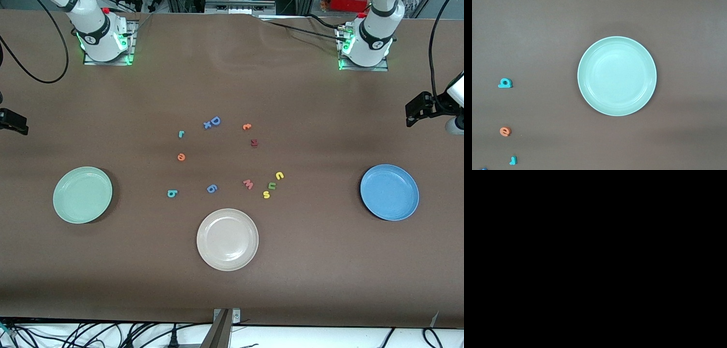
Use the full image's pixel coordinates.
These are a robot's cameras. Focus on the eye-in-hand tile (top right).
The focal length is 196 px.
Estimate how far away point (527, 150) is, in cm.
56.2
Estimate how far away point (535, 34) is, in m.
0.484
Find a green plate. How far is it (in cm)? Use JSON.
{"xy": [617, 75], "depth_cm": 50.9}
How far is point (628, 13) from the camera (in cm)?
47.6
